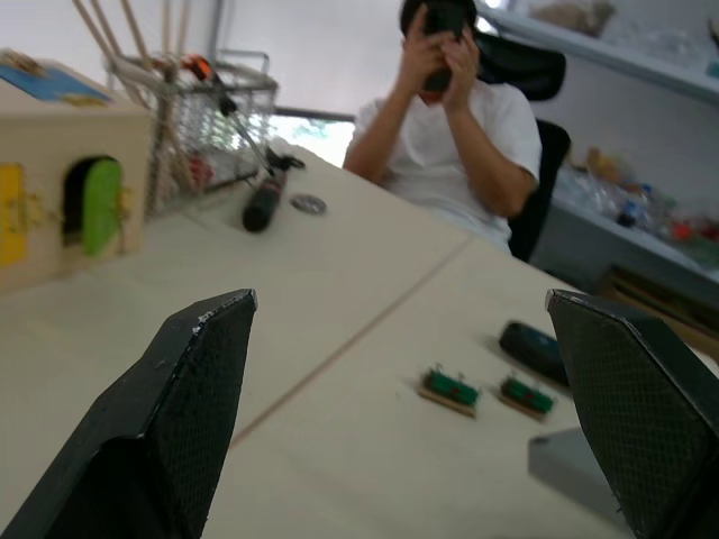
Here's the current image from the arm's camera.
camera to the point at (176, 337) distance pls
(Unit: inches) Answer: The camera is 2.8 inches from the point at (176, 337).
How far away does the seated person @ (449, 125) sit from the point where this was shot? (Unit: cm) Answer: I'd say 91.0 centimetres.
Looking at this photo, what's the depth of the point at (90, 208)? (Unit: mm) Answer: I'd estimate 331 millimetres.
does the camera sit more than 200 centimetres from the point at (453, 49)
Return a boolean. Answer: false
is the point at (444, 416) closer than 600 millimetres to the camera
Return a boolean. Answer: true
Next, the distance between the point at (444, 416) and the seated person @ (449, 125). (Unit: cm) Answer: ~70.4 centimetres
